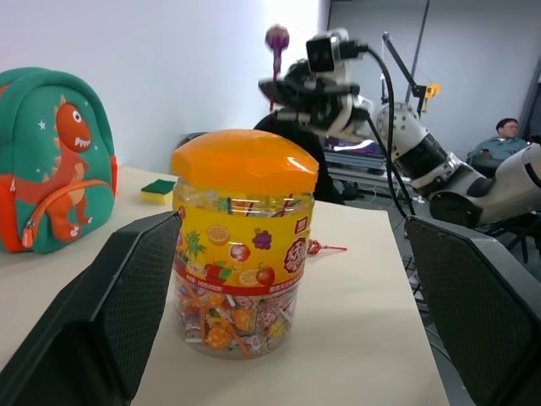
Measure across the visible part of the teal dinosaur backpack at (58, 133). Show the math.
Real span ≈ 24.6 cm
Edges: (58, 72), (58, 248)
Apparent span = 248 - 72 = 176 px
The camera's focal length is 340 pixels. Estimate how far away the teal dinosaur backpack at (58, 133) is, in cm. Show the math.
Depth = focal length * real span / apparent span = 340 * 24.6 / 176 = 47.5 cm
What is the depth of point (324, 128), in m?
0.38
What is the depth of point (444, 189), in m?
0.41
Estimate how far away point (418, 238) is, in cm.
9.4
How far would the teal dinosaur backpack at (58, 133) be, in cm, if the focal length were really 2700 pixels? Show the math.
Depth = focal length * real span / apparent span = 2700 * 24.6 / 176 = 377.4 cm
